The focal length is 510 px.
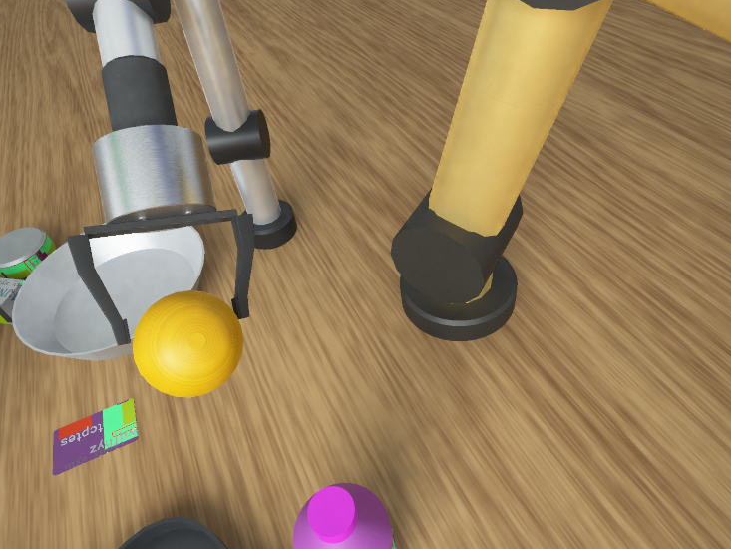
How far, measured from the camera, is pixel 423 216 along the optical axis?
486mm

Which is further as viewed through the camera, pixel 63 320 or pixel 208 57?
pixel 63 320

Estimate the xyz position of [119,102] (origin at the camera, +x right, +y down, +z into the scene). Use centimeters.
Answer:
(-18.6, -13.0, 38.0)

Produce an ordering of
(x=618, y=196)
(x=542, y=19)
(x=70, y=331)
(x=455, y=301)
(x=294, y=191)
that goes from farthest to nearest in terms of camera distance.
(x=294, y=191)
(x=618, y=196)
(x=70, y=331)
(x=455, y=301)
(x=542, y=19)

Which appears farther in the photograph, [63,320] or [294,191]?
[294,191]

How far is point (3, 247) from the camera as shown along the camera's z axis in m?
0.725

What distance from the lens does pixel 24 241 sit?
0.729 meters

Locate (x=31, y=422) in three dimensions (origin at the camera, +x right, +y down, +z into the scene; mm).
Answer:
(-366, 162, 557)

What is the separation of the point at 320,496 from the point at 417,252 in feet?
0.819

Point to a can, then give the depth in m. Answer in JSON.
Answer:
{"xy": [19, 253], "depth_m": 0.711}

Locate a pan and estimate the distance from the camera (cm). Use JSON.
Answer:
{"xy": [129, 279], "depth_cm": 69.1}

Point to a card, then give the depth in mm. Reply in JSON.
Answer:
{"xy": [94, 436], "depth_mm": 535}

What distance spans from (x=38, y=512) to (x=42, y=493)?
0.018 meters

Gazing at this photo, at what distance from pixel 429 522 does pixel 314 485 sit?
108 mm

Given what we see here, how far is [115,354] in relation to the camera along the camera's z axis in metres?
0.589

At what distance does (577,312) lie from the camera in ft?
1.867

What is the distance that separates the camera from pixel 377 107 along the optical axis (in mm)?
937

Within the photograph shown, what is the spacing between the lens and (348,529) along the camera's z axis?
12.35 inches

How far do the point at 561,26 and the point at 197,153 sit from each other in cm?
26.9

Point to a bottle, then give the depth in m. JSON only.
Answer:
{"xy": [344, 529], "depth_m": 0.311}

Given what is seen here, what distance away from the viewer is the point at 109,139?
1.190 ft
